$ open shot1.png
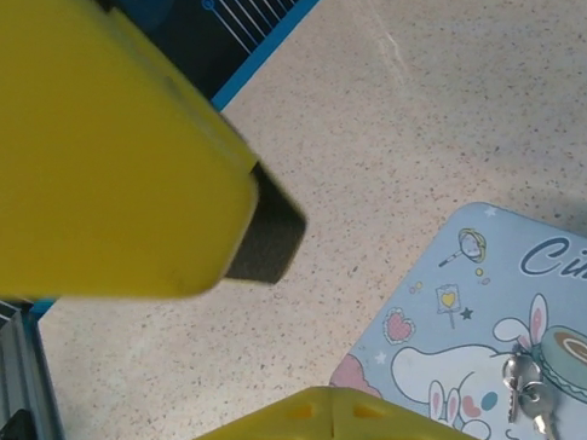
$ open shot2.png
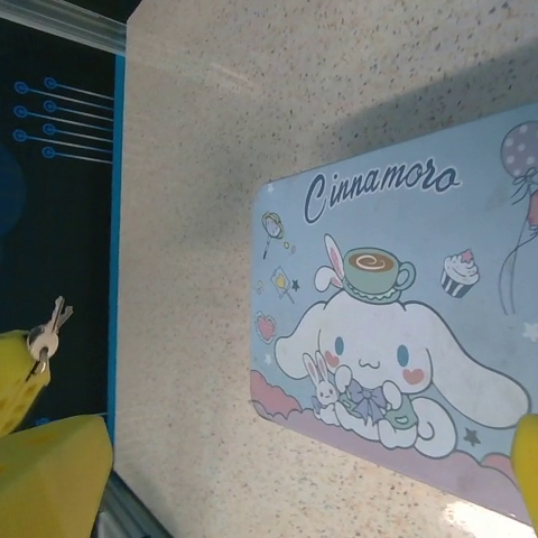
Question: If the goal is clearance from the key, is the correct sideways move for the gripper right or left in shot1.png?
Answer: Left.

